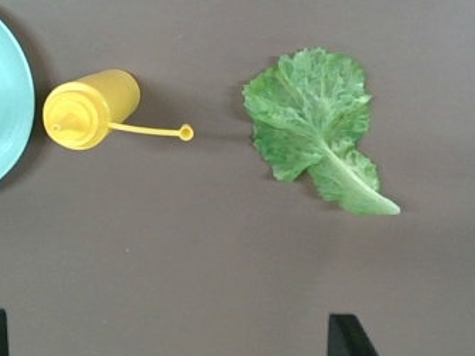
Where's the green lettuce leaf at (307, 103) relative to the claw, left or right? Right.
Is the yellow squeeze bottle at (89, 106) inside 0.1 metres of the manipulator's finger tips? No.
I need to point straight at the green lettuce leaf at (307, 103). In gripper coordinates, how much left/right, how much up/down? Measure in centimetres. 10 centimetres to the right and 4 centimetres up.
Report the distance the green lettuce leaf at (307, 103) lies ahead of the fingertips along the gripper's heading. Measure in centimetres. 33 centimetres.
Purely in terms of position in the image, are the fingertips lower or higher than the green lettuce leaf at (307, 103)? Lower.
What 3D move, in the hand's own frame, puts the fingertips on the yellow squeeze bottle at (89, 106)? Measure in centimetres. 7 centimetres to the left, 5 centimetres up and 21 centimetres forward.
